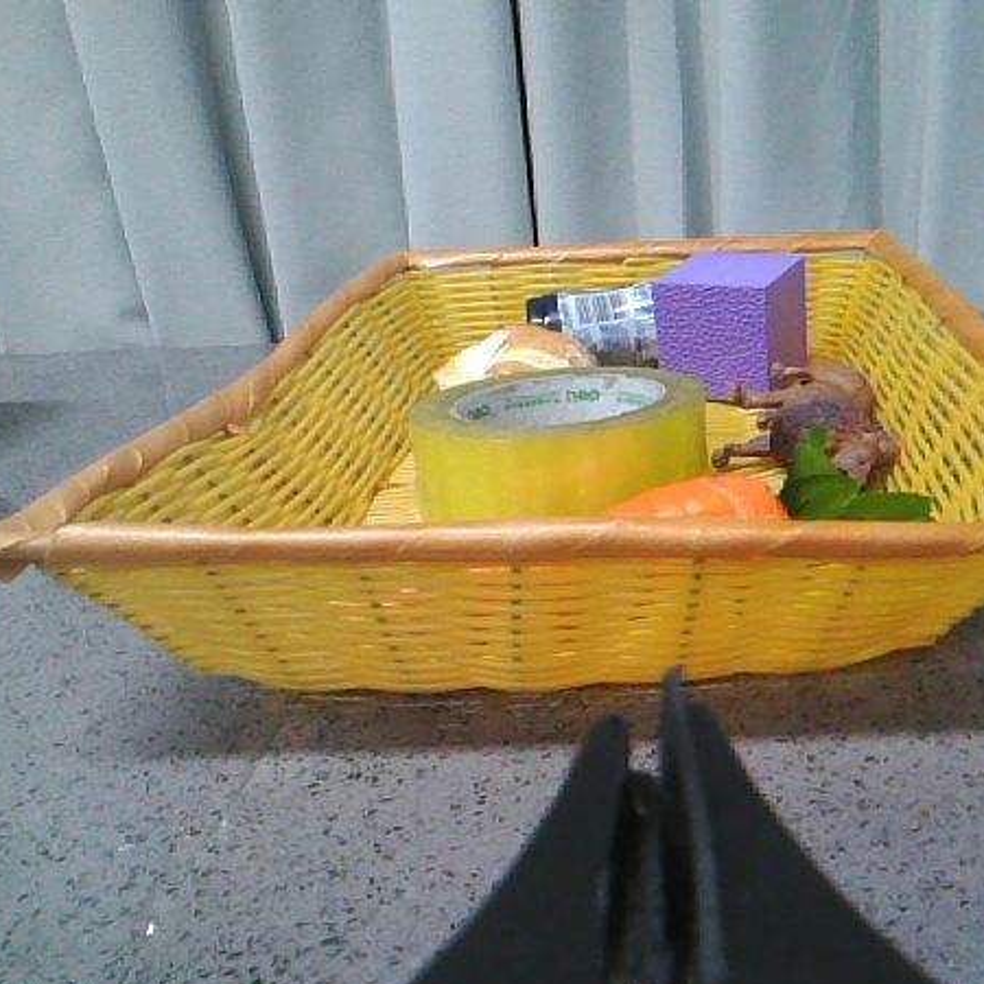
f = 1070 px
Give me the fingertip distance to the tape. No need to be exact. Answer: Close to 24 centimetres.
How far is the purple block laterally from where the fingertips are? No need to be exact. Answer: Roughly 4 centimetres right.
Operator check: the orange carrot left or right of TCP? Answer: I'd say right.
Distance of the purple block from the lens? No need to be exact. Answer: About 52 centimetres from the camera.
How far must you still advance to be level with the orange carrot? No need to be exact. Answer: 21 centimetres from the fingertips.
